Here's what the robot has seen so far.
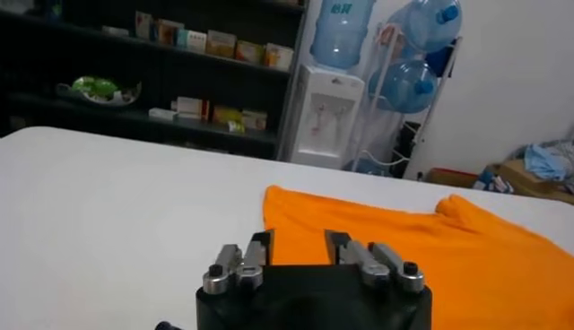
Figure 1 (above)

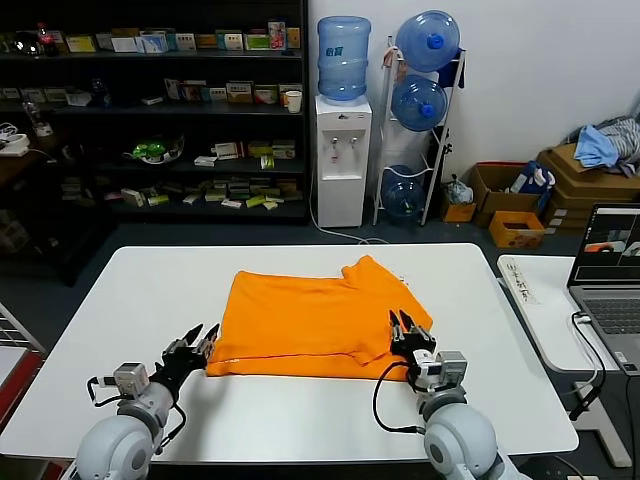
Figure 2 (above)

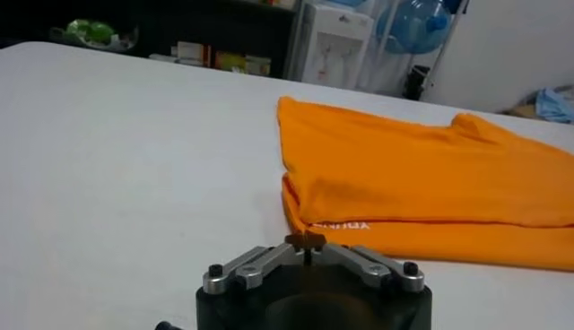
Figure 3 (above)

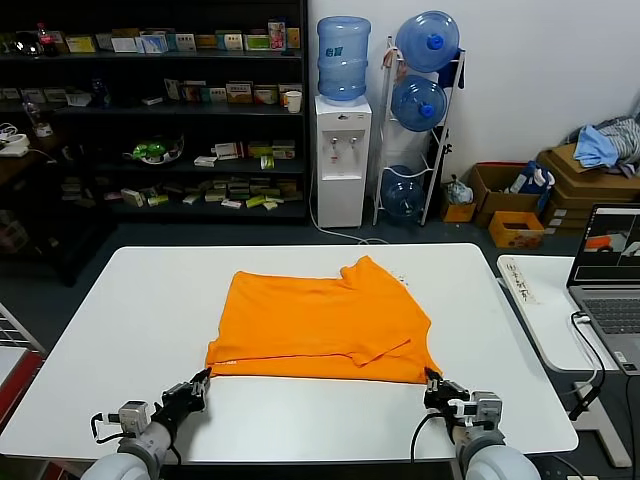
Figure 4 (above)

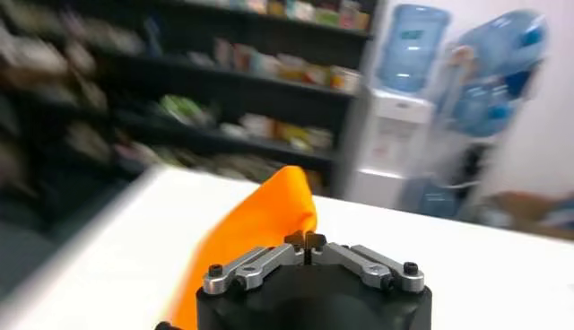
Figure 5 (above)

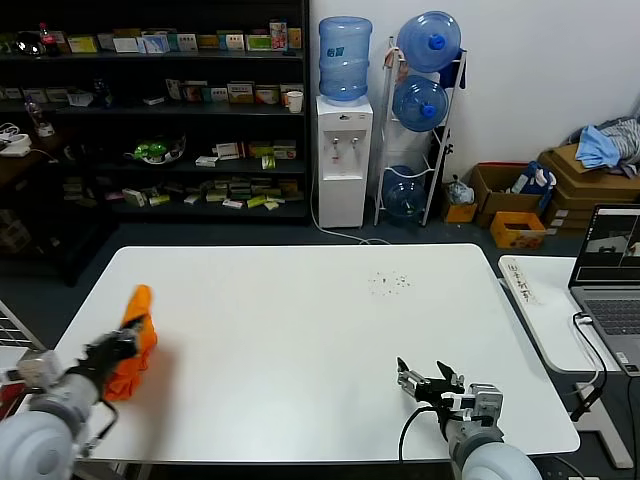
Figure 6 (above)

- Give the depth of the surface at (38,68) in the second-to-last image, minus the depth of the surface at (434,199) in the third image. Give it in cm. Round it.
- 95 cm.
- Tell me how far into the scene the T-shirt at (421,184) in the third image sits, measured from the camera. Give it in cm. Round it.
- About 33 cm.
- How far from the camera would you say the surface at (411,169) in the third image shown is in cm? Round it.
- About 36 cm.
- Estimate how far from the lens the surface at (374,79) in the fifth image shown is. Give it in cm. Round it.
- About 167 cm.
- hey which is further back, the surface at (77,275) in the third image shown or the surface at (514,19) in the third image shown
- The surface at (514,19) in the third image shown.
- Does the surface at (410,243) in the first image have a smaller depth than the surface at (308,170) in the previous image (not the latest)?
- Yes.
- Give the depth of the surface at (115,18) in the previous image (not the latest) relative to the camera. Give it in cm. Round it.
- About 177 cm.
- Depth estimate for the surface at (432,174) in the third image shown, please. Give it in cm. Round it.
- About 36 cm.
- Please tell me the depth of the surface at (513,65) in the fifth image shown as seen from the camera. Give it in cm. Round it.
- About 135 cm.
